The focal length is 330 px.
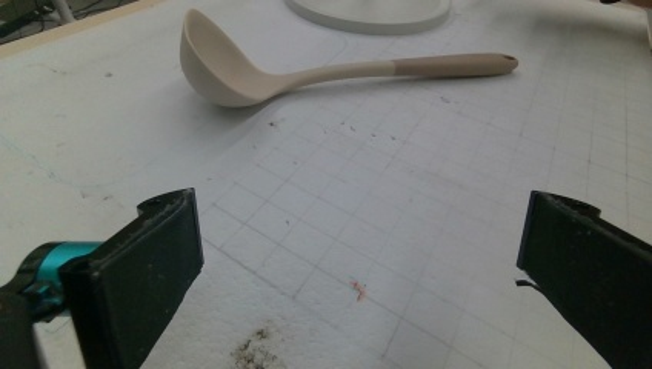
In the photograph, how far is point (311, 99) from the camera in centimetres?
27.2

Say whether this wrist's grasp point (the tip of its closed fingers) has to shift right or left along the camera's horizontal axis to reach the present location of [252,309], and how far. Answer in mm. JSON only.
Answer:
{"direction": "left", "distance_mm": 42}

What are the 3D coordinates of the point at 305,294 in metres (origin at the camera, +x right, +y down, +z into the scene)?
(-0.009, 0.051, 0.153)

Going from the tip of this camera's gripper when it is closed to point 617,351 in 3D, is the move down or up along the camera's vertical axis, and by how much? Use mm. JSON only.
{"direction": "down", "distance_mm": 27}

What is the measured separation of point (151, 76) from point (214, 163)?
0.13 meters

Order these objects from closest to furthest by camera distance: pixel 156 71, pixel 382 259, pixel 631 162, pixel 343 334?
pixel 343 334
pixel 382 259
pixel 631 162
pixel 156 71

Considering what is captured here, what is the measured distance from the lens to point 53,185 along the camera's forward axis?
19.0 centimetres

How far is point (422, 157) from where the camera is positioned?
0.752 ft

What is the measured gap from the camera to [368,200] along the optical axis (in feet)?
0.65

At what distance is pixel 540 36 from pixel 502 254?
0.37 m

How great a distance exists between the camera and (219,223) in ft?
0.58

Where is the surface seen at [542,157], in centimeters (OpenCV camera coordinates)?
(15.7, -1.9, 23.8)

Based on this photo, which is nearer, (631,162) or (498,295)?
(498,295)

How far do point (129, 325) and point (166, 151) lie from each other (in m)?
0.18

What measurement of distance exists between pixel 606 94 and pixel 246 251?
35.9cm

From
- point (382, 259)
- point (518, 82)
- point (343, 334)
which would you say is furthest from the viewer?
point (518, 82)

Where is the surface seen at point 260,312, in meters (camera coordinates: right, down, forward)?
(-0.028, 0.057, 0.145)

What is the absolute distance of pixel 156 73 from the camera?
0.941ft

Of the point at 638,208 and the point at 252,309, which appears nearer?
the point at 252,309

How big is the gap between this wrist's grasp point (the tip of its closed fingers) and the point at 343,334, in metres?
0.07

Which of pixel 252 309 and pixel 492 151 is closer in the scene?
pixel 252 309

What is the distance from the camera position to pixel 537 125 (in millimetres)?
268

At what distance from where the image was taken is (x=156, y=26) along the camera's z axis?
35.5cm

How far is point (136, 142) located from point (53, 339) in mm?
136

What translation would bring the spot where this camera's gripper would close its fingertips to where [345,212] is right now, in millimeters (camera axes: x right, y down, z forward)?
(1, 10, 77)

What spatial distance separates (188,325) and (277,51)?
0.27 meters

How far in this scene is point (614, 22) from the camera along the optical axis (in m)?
0.47
